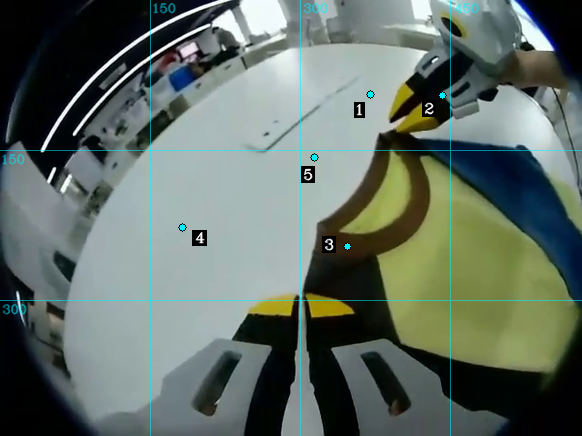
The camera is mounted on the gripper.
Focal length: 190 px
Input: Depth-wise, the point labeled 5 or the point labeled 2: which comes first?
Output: The point labeled 2
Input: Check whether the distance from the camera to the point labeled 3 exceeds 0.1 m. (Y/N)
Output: Y
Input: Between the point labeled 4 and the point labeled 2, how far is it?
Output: 0.333 m
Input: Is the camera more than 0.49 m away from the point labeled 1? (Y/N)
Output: N
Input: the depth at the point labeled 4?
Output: 0.218 m
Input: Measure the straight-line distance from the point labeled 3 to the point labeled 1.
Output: 0.266 m
